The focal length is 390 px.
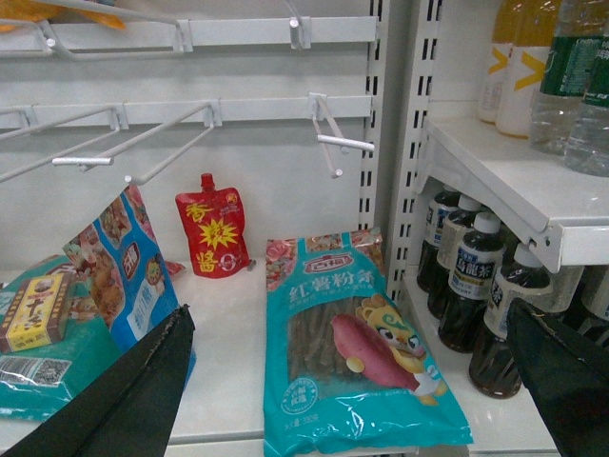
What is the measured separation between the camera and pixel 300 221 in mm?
673

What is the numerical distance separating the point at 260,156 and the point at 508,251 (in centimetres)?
38.3

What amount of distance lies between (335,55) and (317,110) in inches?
3.24

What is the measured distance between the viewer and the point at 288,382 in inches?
16.86

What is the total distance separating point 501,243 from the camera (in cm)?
48.7

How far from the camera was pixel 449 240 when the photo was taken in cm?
56.1

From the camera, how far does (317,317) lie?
0.50 m

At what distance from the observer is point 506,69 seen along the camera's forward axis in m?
0.47

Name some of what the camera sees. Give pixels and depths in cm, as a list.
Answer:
- teal noodle packet (357, 342): 44.7 cm

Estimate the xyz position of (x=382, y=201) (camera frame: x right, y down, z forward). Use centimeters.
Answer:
(12.5, -6.4, 69.2)

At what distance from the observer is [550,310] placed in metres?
0.49

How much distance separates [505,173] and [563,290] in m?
0.21

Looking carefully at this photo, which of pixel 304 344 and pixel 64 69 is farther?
pixel 64 69

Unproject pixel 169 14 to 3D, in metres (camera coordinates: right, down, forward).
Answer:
(-0.189, -0.294, 0.501)

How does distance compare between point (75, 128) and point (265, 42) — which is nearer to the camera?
point (265, 42)

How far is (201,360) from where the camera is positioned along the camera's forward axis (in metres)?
0.49

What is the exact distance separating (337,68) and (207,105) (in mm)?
192

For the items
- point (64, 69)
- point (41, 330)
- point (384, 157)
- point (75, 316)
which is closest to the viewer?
point (41, 330)
